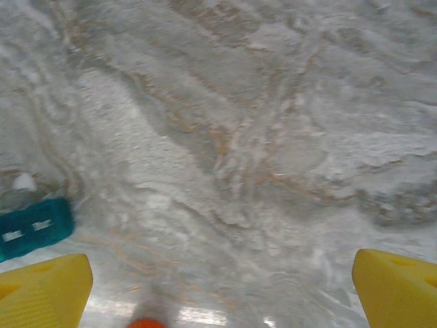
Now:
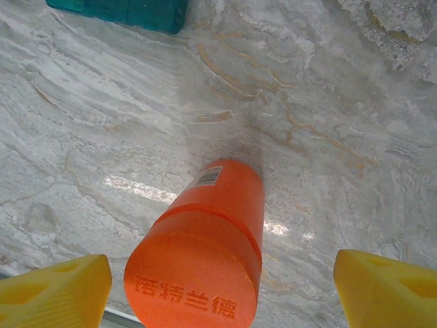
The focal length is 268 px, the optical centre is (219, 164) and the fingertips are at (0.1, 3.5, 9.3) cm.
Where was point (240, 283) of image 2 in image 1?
out of view
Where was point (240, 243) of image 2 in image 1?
out of view
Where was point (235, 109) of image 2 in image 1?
[143, 282]
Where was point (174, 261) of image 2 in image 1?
out of view
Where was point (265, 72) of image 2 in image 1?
[160, 256]
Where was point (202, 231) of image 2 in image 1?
out of view
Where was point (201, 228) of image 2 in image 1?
out of view
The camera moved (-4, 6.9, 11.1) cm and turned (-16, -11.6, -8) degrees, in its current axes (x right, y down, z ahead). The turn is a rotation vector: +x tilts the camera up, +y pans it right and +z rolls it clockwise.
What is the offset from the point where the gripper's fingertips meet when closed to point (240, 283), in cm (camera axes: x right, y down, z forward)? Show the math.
In image 1: out of view, so can't triangulate
Depth ≈ 9.0 cm
Right of the camera = (x - centre x) × depth / focal length = (240 - 219) × 9.0 / 268 = 0.7 cm
Down from the camera = (y - centre y) × depth / focal length = (283 - 164) × 9.0 / 268 = 4.0 cm
Offset = (right, down, depth) - fingertips = (0.7, 4.0, 9.0) - (0.1, 3.5, 9.3) = (0.6, 0.5, -0.3) cm
Between the fingers? yes
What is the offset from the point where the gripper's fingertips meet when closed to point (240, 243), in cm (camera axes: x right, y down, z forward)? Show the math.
In image 1: out of view, so can't triangulate
Depth ≈ 9.7 cm
Right of the camera = (x - centre x) × depth / focal length = (240 - 219) × 9.7 / 268 = 0.8 cm
Down from the camera = (y - centre y) × depth / focal length = (243 - 164) × 9.7 / 268 = 2.9 cm
Offset = (right, down, depth) - fingertips = (0.8, 2.9, 9.7) - (0.1, 3.5, 9.3) = (0.7, -0.6, 0.4) cm
Between the fingers? maybe
